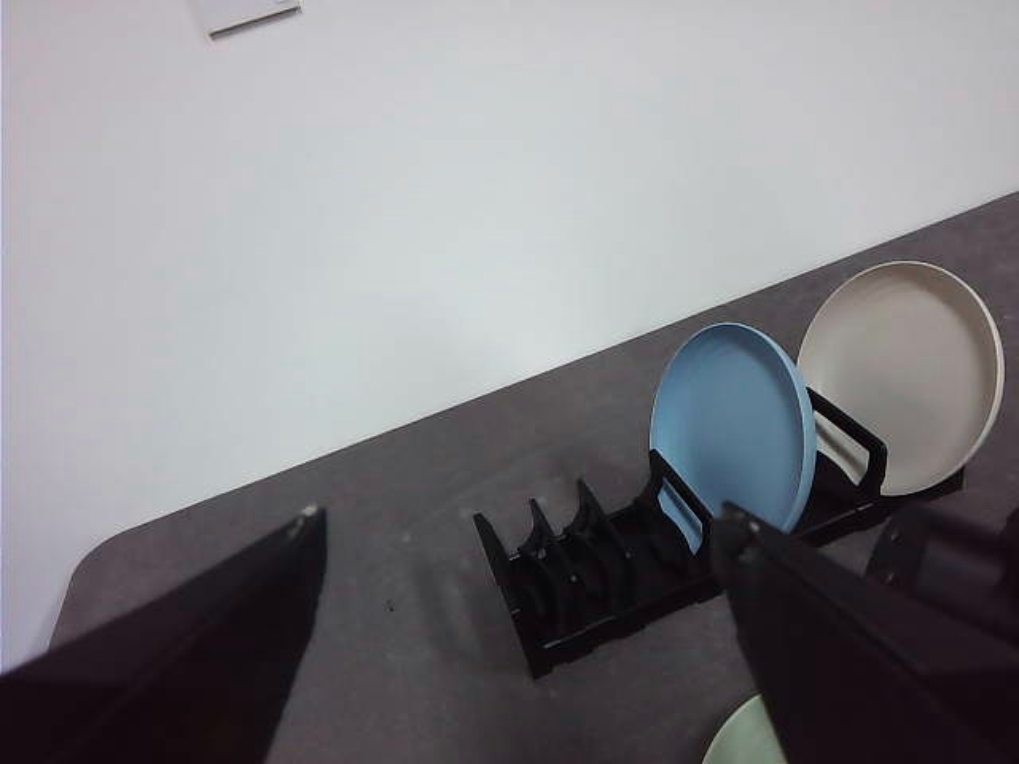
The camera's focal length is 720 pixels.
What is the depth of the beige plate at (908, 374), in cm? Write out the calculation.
Real size ~ 18.7 cm
Opposite edges: (851, 277), (971, 457)
Size in pixels = sqrt((971 - 851)**2 + (457 - 277)**2) = 216 px
Depth = focal length * real size / size in pixels = 720 * 18.7 / 216 = 62.3 cm
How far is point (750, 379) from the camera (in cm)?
59.3
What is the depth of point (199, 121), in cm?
70.6
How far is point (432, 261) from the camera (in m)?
0.828
